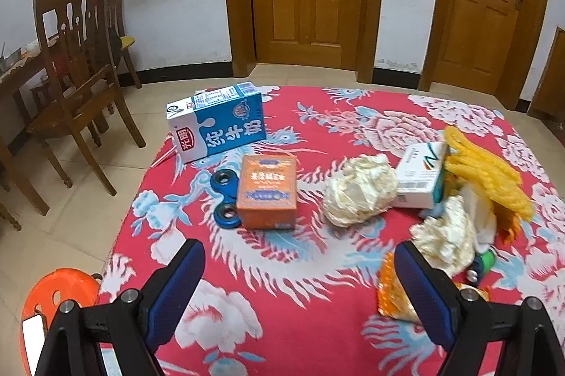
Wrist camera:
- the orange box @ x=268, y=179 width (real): 0.044 m
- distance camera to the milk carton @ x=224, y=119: 0.269 m
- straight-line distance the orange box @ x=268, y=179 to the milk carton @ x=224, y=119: 0.116 m
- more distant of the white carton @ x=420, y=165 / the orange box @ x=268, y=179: The white carton
